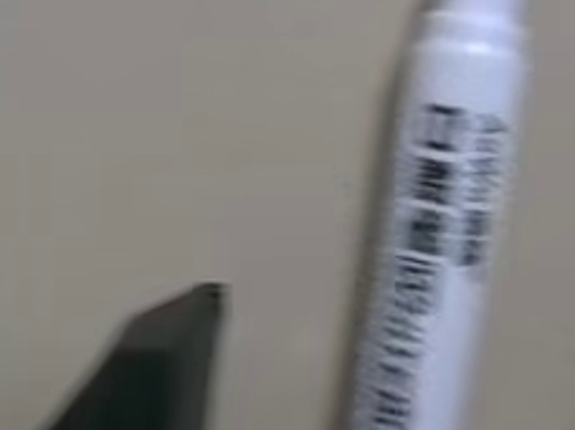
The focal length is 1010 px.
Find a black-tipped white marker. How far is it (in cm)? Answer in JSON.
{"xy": [419, 355], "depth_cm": 13.7}
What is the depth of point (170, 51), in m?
0.136
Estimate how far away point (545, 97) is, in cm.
13.4
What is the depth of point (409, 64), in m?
0.132
